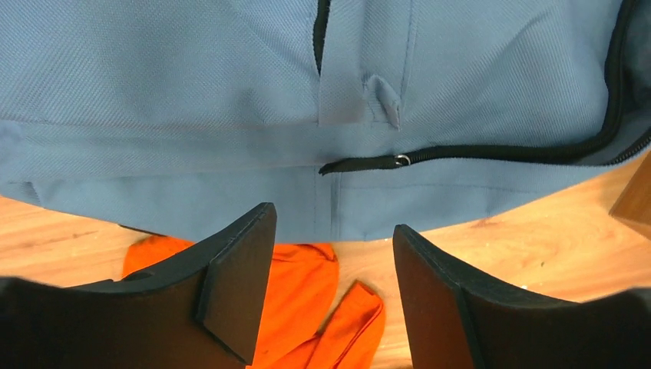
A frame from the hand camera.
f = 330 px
the point at 88,79 distance to camera (inches): 5.1
viewer distance to the point at 578,126 (inches): 7.6
the point at 125,164 depth (from camera) (inches): 6.6
foreground pick, the point at 606,39 vs the point at 147,174: point at 147,174
